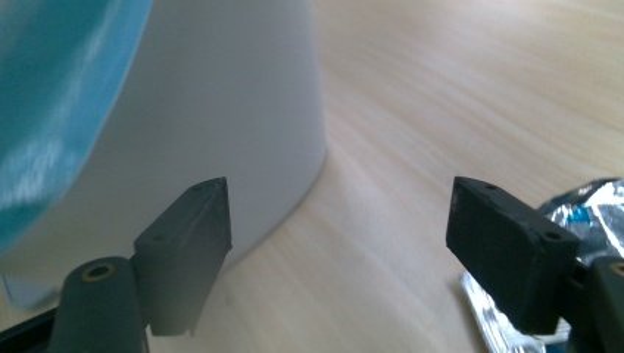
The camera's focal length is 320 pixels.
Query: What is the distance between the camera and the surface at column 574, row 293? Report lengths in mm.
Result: 66 millimetres
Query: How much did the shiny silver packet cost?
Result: I can't tell its price from the photo.
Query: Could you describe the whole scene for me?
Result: A dark two-fingered gripper reaches in over a light wood-grain surface. On the left is a large, smooth, whitish object with a curved side and a glossy teal-blue part, and on the right a shiny silver wrapper with touches of blue is partly hidden behind a finger.
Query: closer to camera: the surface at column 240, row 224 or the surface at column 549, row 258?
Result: The surface at column 549, row 258
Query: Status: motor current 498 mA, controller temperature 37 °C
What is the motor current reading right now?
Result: It's 498 mA.
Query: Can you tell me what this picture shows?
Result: It shows a close-up of a pale wooden surface with a big whitish rounded object, a shiny silver packet, and two dark gripper fingers.
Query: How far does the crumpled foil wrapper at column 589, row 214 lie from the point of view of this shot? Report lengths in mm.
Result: 169 millimetres
